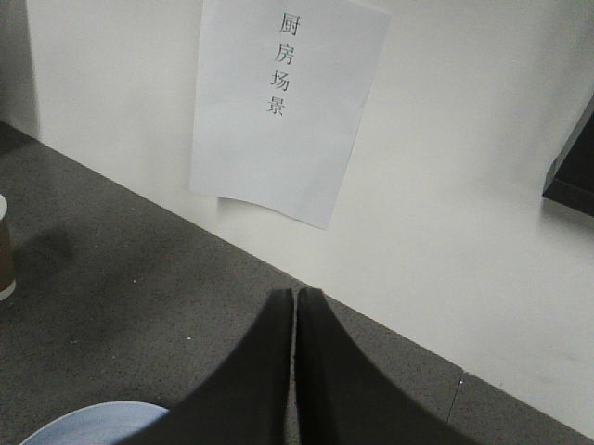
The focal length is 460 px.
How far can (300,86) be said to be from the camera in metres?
0.542

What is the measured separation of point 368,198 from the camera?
579mm

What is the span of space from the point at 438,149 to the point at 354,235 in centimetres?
16.9

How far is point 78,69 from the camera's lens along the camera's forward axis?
0.726 meters

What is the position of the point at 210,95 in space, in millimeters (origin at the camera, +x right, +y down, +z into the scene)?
(-110, -136, 580)

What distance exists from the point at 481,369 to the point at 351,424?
0.633 meters

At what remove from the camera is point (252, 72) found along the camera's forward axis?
55.4 centimetres

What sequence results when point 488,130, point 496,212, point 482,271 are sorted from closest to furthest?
point 488,130, point 496,212, point 482,271

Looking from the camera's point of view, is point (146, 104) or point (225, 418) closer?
point (225, 418)

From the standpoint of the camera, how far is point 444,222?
54.4 centimetres

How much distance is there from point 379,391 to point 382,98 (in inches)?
18.50

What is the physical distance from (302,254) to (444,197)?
0.764 ft

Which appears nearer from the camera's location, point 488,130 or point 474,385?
point 488,130

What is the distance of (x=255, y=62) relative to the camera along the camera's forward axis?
54.7cm

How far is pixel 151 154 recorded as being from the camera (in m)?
0.733

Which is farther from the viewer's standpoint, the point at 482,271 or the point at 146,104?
the point at 146,104

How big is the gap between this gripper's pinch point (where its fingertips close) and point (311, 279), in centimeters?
57.7

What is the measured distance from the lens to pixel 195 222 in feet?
2.468

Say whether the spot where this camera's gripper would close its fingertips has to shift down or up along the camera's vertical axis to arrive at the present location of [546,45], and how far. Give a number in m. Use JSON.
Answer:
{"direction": "up", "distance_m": 0.170}

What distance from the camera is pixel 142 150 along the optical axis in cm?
74.0

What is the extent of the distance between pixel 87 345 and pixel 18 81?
1.655 feet

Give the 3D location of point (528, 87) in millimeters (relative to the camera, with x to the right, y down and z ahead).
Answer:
(216, -108, 438)

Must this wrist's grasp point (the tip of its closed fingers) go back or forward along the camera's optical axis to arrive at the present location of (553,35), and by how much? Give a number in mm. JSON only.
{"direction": "forward", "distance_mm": 290}

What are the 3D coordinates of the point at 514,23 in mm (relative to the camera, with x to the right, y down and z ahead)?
(195, -162, 421)

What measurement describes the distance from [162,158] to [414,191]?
397 millimetres

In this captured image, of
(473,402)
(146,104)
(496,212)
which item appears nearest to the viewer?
(496,212)

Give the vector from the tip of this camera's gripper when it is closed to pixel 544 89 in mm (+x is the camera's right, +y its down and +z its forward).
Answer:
(228, -135, 312)
